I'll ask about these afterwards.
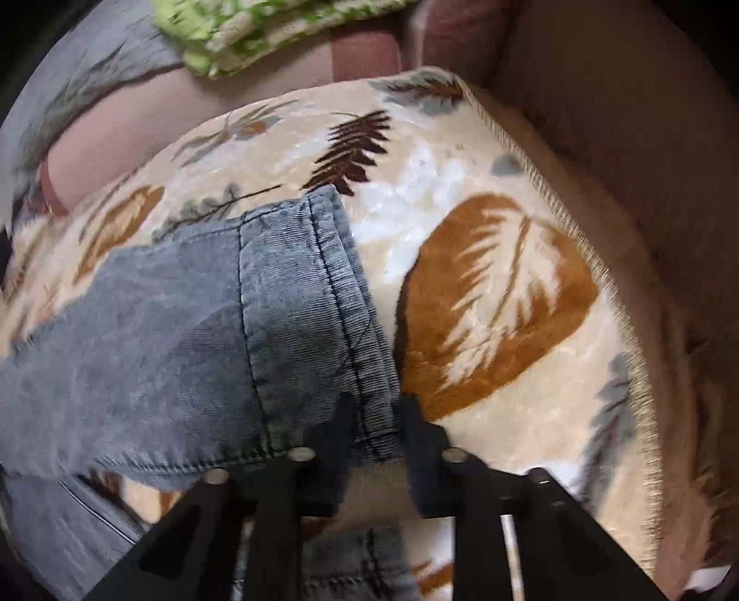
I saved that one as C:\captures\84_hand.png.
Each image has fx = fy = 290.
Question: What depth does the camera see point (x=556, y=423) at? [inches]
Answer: Point (x=556, y=423) sits about 4.9 inches away.

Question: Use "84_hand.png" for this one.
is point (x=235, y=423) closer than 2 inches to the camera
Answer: No

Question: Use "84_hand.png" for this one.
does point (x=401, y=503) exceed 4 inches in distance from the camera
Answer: Yes

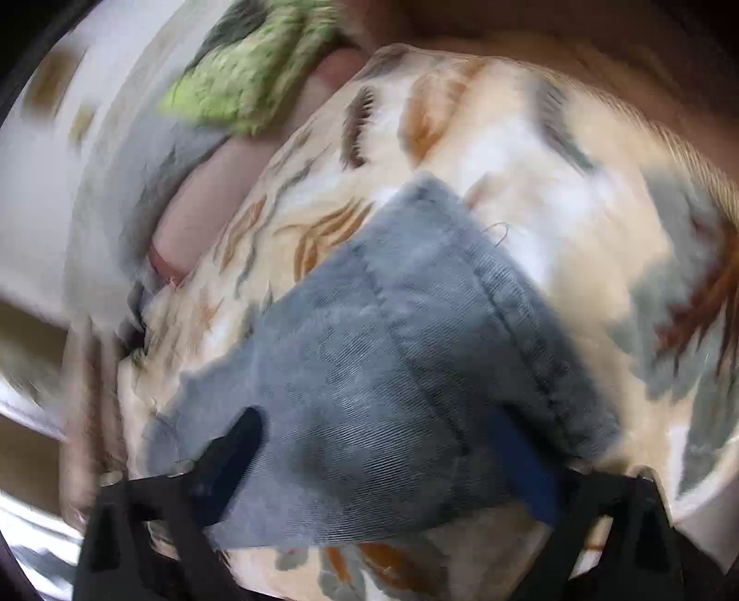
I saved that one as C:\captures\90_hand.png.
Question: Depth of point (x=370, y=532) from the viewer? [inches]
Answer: It's 4.9 inches away.

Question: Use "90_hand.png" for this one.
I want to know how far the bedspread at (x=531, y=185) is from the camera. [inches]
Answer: About 5.6 inches from the camera.

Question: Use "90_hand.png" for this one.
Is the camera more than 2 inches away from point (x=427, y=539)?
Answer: Yes

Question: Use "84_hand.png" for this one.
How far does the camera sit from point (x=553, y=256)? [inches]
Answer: Estimated at 6.5 inches.

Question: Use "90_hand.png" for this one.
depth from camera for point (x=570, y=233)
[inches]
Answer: The depth is 4.5 inches.

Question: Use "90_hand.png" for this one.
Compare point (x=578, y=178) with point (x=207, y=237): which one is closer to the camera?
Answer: It's point (x=578, y=178).

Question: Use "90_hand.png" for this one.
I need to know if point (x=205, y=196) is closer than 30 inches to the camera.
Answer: Yes

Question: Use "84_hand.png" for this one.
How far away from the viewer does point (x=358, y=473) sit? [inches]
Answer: It's about 5.0 inches away.

